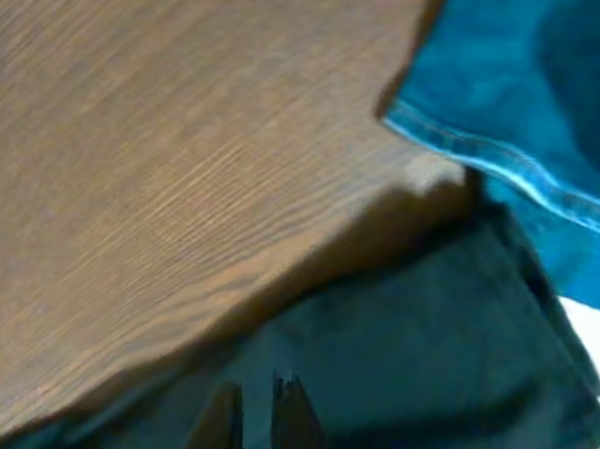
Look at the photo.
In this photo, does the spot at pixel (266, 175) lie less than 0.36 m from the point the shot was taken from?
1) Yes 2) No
1
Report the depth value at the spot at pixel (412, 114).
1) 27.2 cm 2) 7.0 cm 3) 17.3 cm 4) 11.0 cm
1
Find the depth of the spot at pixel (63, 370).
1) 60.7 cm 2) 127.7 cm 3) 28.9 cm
3
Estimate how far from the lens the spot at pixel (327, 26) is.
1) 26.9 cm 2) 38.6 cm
1
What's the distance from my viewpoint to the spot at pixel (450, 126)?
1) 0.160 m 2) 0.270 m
2
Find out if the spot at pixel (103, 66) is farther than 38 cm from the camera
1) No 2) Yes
1
